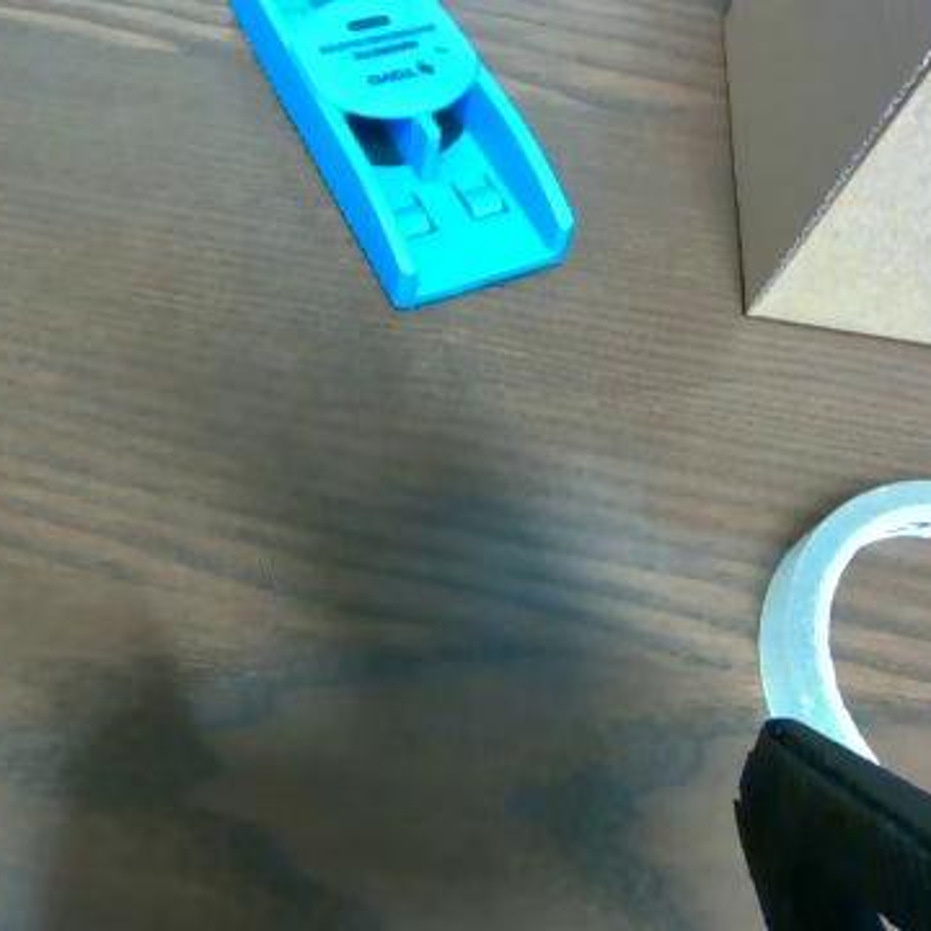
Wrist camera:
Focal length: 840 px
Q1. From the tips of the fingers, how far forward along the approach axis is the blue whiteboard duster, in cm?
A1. Roughly 17.7 centimetres

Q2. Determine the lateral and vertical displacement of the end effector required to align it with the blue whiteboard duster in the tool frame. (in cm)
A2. Right: 2.3 centimetres and up: 4.7 centimetres

